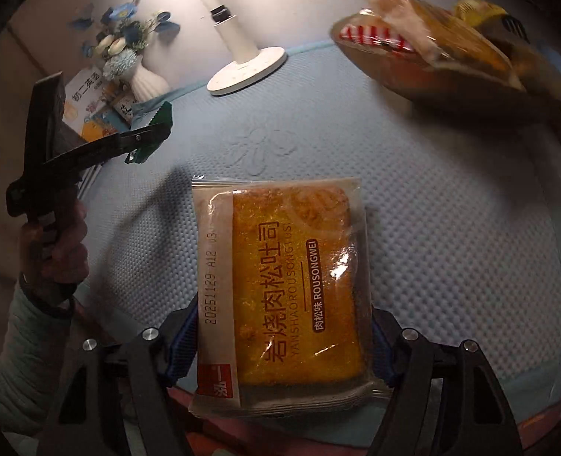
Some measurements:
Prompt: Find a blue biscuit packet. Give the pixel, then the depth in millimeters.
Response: This image doesn't seem to have a blue biscuit packet in it.

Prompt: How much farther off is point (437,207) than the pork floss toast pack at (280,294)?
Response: 26 millimeters behind.

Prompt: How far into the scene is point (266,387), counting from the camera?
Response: 80 millimeters.

